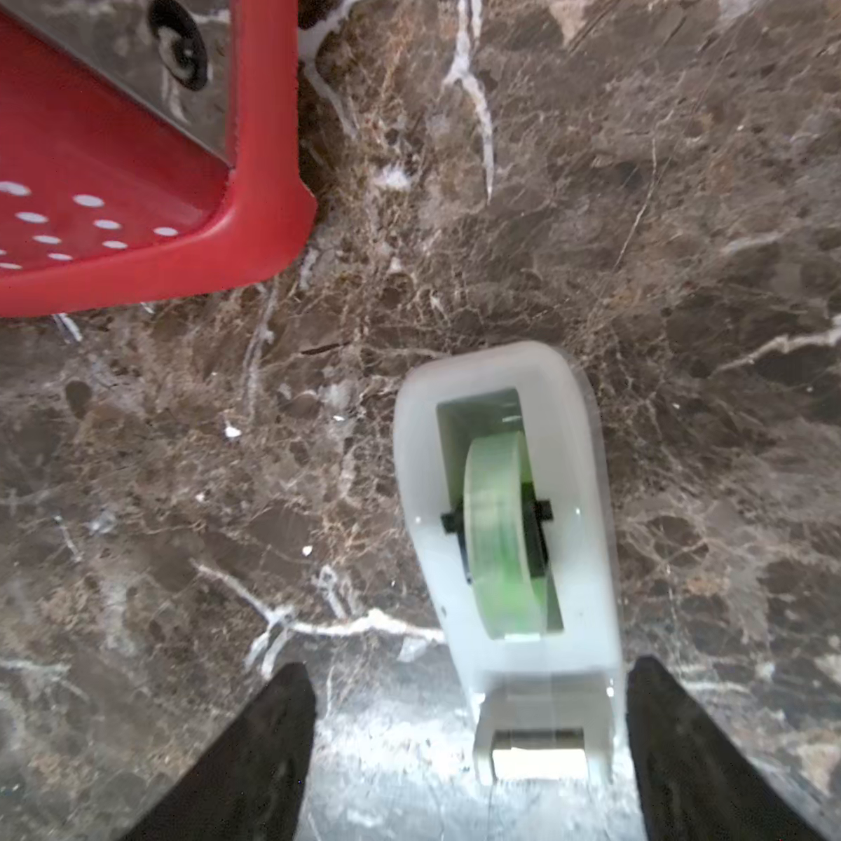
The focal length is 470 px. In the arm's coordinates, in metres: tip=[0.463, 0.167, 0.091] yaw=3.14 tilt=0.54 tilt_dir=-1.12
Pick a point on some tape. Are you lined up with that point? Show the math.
Tape: at (509, 524)
Going straight down, the gripper lands at: (500, 629)
Offset right in the image: about 0.004 m
Offset up in the image: about 0.028 m
Image right, in the arm's axes = (cos(yaw), sin(yaw)) = (cos(3.14), sin(3.14)) = (-1.000, 0.002)
Image up, in the arm's axes = (-sin(yaw), cos(yaw)) = (-0.002, -1.000)
Move = offset right * image right + offset up * image up = 0.004 * (-1.000, 0.002) + 0.028 * (-0.002, -1.000) = (-0.004, -0.028) m
Goal = tip + move = (0.463, 0.167) + (-0.004, -0.028) = (0.459, 0.139) m
Length of the move = sqrt((-0.004)^2 + (-0.028)^2) = 0.028 m
Lined up (within 0.02 m)? 0.028 >= 0.02, so no
